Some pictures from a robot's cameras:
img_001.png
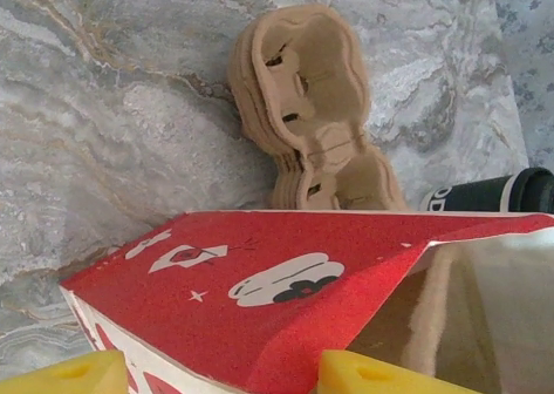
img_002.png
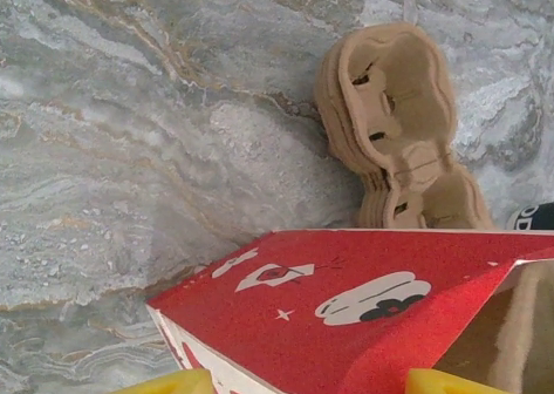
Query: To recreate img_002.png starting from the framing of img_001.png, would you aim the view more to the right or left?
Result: left
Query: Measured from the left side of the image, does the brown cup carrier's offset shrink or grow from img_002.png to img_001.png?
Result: shrink
